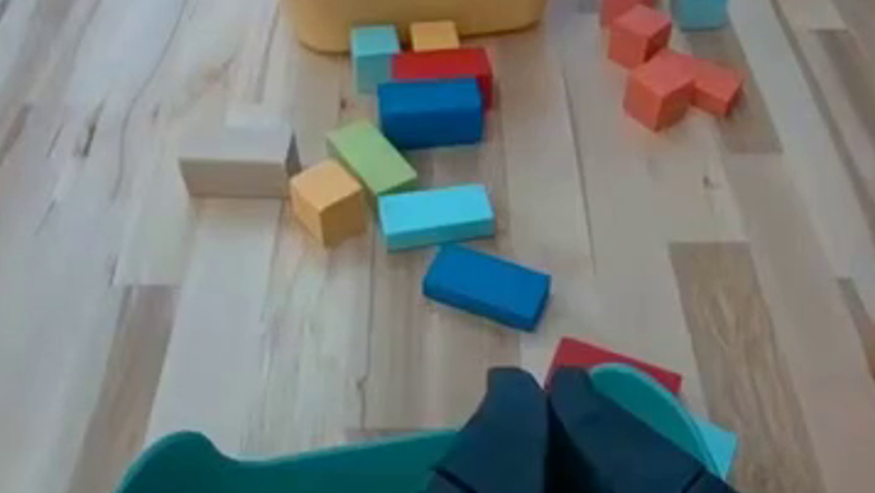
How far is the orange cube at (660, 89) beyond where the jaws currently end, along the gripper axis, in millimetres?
Roughly 399 millimetres ahead of the tips.

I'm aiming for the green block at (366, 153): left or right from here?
Going by the photo, left.

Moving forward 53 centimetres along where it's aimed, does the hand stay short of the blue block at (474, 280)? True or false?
False

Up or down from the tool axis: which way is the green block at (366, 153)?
In the gripper's frame, the vertical direction toward the green block at (366, 153) is down.

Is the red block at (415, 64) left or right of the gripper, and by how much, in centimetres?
4.1 centimetres to the left.

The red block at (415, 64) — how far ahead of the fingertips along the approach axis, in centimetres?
The red block at (415, 64) is 41.2 centimetres ahead.

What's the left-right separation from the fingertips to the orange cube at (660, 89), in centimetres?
For the orange cube at (660, 89): 10.9 centimetres to the right.

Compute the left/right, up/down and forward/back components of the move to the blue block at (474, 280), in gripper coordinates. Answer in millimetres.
In the end effector's own frame, reaching the blue block at (474, 280) takes a move of 6 millimetres to the left, 86 millimetres down and 283 millimetres forward.

